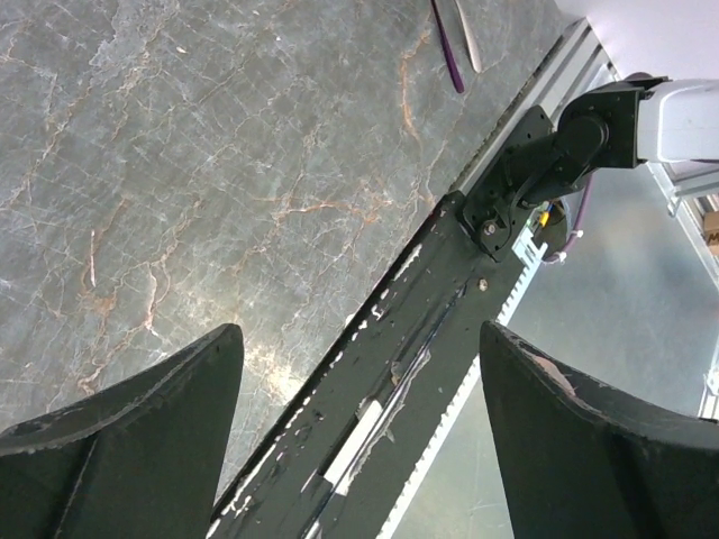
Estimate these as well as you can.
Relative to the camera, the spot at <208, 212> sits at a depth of 0.33 m.
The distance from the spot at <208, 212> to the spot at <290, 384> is 0.13 m.
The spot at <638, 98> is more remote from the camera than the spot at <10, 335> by 0.11 m.
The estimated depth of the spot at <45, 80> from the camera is 0.29 m.
